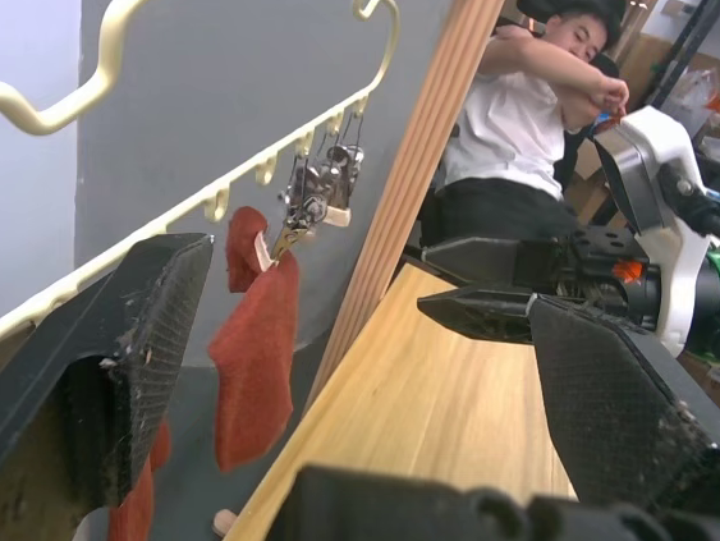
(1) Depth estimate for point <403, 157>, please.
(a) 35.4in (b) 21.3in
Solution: b
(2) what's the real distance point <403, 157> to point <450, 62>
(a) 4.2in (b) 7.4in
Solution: a
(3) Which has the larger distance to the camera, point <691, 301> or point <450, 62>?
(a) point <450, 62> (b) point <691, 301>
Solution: a
